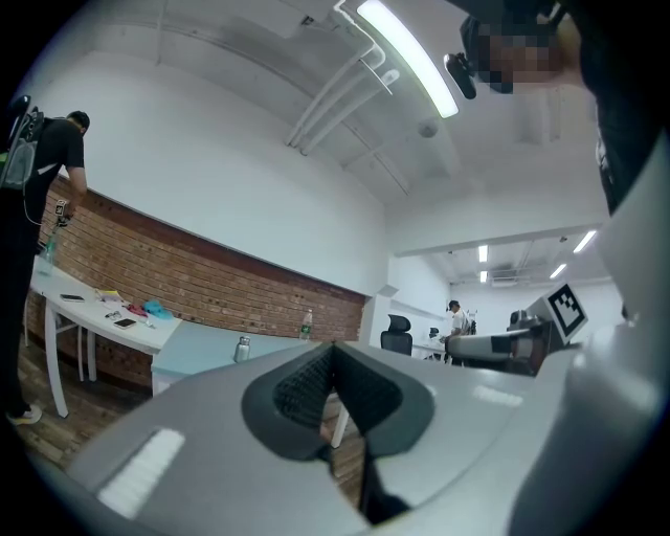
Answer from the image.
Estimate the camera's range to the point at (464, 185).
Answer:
That's 5.3 feet.
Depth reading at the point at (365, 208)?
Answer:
Estimated at 7.3 feet.
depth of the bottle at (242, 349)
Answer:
2.2 feet from the camera.
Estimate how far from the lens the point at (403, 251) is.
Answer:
It's 6.9 feet away.
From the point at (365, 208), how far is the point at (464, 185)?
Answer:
About 4.7 feet.
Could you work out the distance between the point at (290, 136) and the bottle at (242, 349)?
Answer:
That's roughly 6.3 feet.
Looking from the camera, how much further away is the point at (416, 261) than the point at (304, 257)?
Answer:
by 5.6 feet
